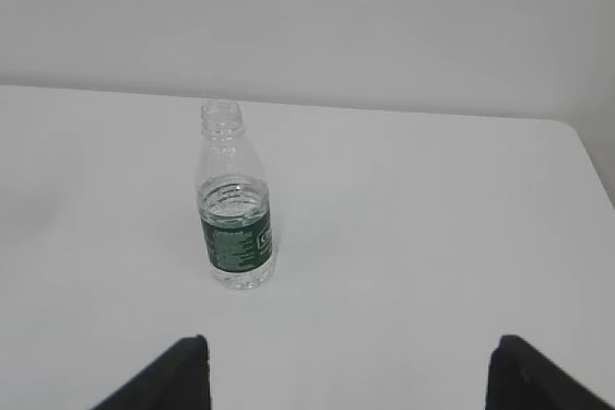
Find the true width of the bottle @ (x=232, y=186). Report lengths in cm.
About 5.9 cm across.

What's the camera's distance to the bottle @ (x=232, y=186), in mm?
The camera is 433 mm from the bottle @ (x=232, y=186).

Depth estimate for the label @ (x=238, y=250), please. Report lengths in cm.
46.3 cm from the camera.

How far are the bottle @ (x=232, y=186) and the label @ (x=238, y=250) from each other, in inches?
I get 2.4 in.

